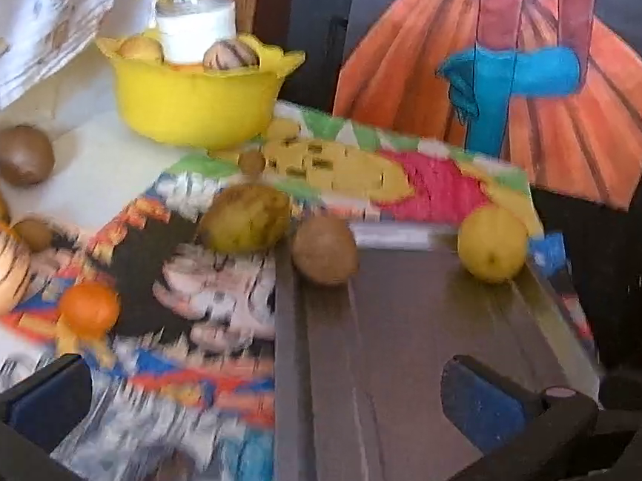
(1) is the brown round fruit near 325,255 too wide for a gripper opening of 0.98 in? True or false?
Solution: true
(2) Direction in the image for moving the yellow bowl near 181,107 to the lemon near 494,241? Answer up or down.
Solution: down
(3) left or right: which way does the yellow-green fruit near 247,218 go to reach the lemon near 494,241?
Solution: right
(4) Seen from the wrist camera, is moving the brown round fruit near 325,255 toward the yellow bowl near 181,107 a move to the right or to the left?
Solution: left
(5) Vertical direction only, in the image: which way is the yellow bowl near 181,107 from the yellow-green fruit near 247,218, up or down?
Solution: up
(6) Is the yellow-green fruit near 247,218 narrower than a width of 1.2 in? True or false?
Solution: false
